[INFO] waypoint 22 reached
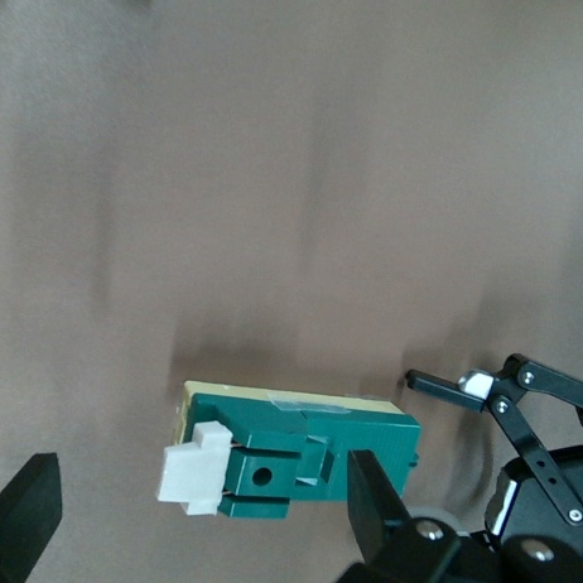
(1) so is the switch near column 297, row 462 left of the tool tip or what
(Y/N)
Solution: N.
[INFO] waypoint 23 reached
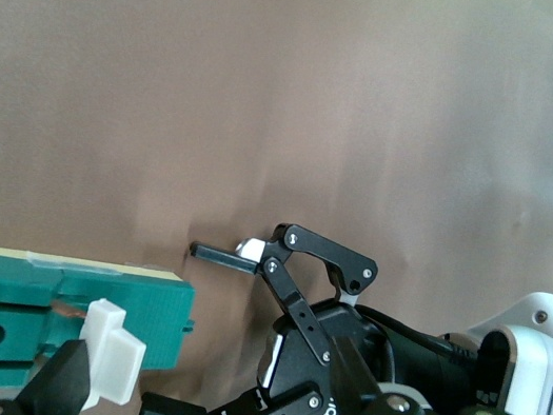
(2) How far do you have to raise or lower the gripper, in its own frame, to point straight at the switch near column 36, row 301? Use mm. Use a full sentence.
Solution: The TCP, moving up or down in the tool frame to center on the switch near column 36, row 301, needs to go 21 millimetres up.
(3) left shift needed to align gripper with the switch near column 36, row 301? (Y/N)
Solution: Y.
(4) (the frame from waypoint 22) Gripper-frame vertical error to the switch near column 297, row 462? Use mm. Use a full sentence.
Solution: The TCP, moving up or down in the tool frame to center on the switch near column 297, row 462, needs to go 24 millimetres down.
